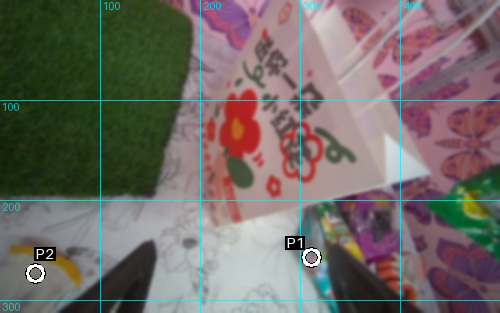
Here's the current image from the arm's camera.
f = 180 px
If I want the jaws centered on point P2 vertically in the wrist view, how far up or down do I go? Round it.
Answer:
down: 11 centimetres
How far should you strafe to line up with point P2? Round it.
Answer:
left: 22 centimetres
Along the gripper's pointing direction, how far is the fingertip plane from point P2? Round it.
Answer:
about 5 centimetres
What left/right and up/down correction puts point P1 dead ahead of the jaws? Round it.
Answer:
right: 14 centimetres and down: 23 centimetres
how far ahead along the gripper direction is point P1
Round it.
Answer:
about 15 centimetres
